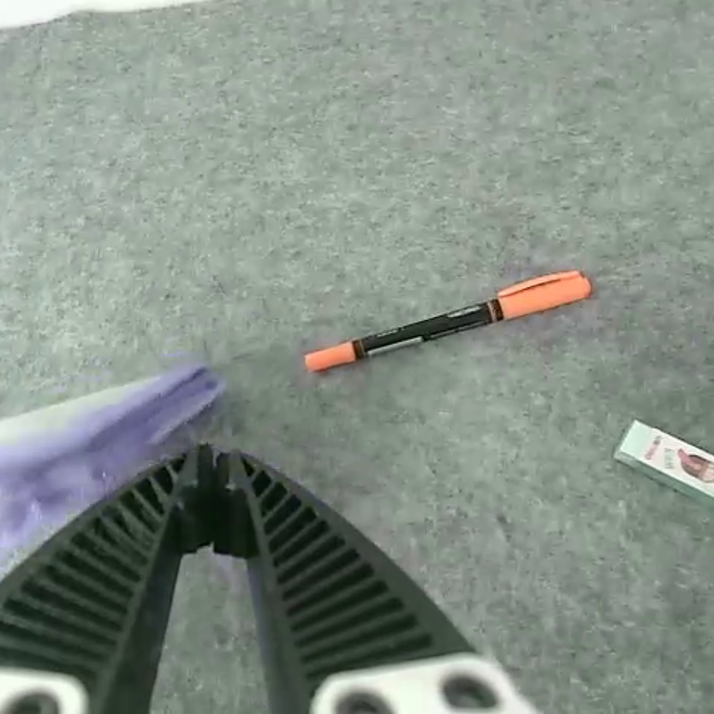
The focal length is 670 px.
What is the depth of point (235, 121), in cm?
42.3
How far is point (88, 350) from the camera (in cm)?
39.5
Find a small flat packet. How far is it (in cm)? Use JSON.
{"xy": [673, 463], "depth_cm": 29.0}
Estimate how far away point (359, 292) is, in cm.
36.0
